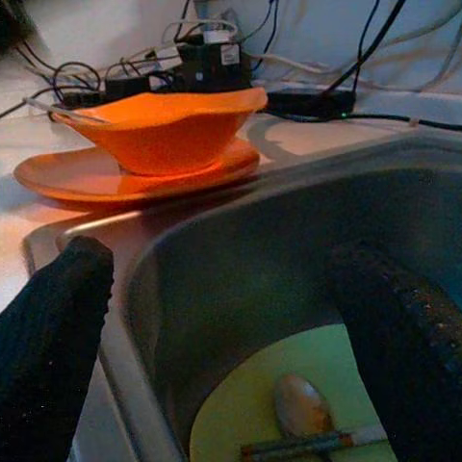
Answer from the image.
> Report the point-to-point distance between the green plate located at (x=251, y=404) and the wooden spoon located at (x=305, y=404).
~43 mm
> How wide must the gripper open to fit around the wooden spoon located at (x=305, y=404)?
~40 mm
